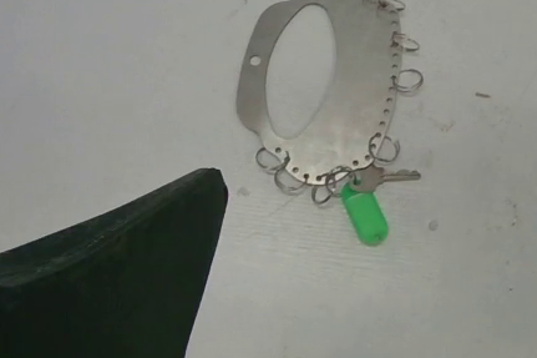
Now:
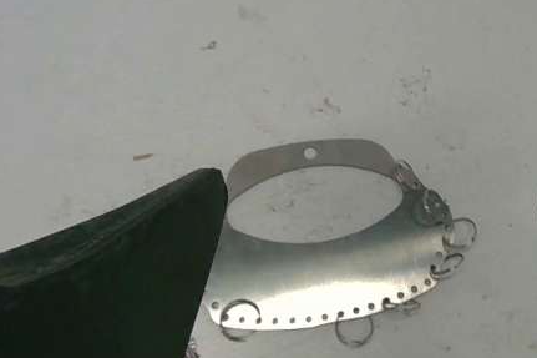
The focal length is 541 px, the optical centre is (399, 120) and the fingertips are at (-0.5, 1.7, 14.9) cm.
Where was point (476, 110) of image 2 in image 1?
out of view
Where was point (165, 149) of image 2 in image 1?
[500, 96]
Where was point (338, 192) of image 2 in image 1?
out of view
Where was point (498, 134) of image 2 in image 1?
out of view
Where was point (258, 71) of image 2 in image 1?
out of view
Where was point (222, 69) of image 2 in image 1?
out of view
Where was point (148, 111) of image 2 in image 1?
[496, 61]
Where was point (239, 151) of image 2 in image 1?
out of view
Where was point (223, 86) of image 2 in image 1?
out of view
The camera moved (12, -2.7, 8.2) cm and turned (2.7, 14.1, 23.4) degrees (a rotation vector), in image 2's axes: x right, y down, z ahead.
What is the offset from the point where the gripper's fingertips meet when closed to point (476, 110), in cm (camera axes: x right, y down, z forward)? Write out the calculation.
In image 1: out of view, so can't triangulate
Estimated depth ≈ 40.4 cm
Right of the camera = (x − centre x) × depth ÷ focal length = (476 − 399) × 40.4 ÷ 541 = 5.8 cm
Down from the camera = (y − centre y) × depth ÷ focal length = (110 − 120) × 40.4 ÷ 541 = -0.7 cm
Offset = (right, down, depth) − fingertips = (5.8, -0.7, 40.4) − (-0.5, 1.7, 14.9) = (6.3, -2.4, 25.5) cm
Would closing now pinch that exact spot? no
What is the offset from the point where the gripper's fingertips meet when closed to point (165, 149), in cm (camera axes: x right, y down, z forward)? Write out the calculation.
In image 1: (500, 96)
Lens distortion: small
Without the rotation = (500, 96) rotated by (-2.7, -14.1, -23.4) degrees = (357, 110)
Disparity in x = 357 − 165 = 192 px
Pixels from centre = 357 − 399 = -42 px
Depth = (focal length × move right − pixels from centre × move ahead) ÷ disparity = (541 × 12 − (-42) × 8.2) ÷ 192 = (6492 − (-344.4)) ÷ 192 = 6836.4 ÷ 192 = 35.6 cm
Right of the camera = (x − centre x) × depth ÷ focal length = (165 − 399) × 35.6 ÷ 541 = -15.4 cm
Down from the camera = (y − centre y) × depth ÷ focal length = (149 − 120) × 35.6 ÷ 541 = 1.9 cm
Offset = (right, down, depth) − fingertips = (-15.4, 1.9, 35.6) − (-0.5, 1.7, 14.9) = (-14.9, 0.2, 20.7) cm
Would closing now pinch that exact spot? no
